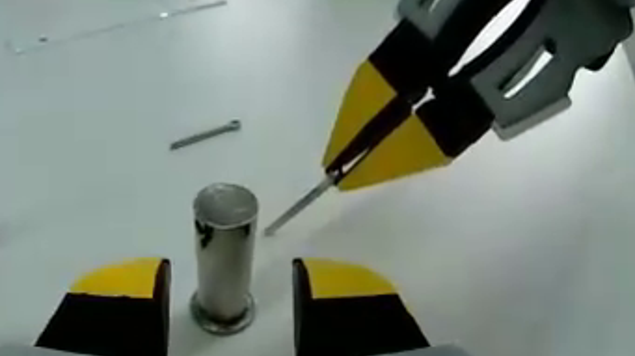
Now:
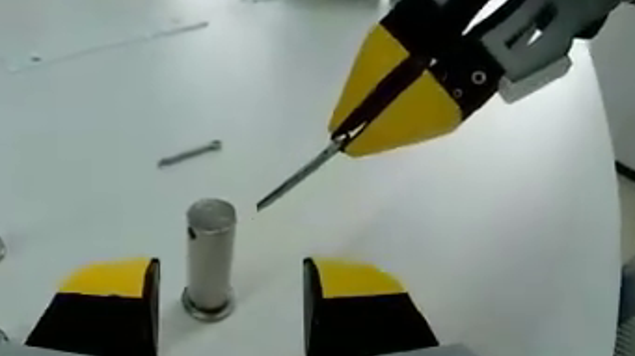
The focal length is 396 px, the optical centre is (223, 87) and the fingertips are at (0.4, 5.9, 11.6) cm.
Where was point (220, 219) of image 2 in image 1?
[236, 210]
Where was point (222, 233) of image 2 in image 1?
[240, 230]
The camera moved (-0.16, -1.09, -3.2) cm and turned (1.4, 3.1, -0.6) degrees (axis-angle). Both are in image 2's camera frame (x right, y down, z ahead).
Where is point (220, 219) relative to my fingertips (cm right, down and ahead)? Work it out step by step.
Same point in image 1: (236, 210)
Lens distortion: small
With the camera's turn undone = (236, 210) rotated by (-1.4, -3.1, 0.6) degrees = (213, 221)
Parallax in x = 213 − 220 = -7 px, too small to triangulate
Depth by eye ≈ 14.7 cm
Right of the camera ≈ -0.1 cm
Down from the camera ≈ 5.1 cm
From the fingertips = (right, down, depth) − fingertips = (-0.1, 5.1, 14.7) − (0.4, 5.9, 11.6) = (-0.5, -0.8, 3.1) cm
Would closing now pinch that exact spot? no
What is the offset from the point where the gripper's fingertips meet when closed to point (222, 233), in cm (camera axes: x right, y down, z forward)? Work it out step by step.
Same point in image 1: (240, 230)
Lens distortion: small
With the camera's turn undone = (240, 230) rotated by (-1.4, -3.1, 0.6) degrees = (217, 241)
Parallax in y = 241 − 233 = 8 px, too small to triangulate
Depth by eye ≈ 14.3 cm
Right of the camera ≈ 0.0 cm
Down from the camera ≈ 5.5 cm
From the fingertips = (right, down, depth) − fingertips = (0.0, 5.5, 14.3) − (0.4, 5.9, 11.6) = (-0.4, -0.4, 2.7) cm
Would closing now pinch that exact spot? no
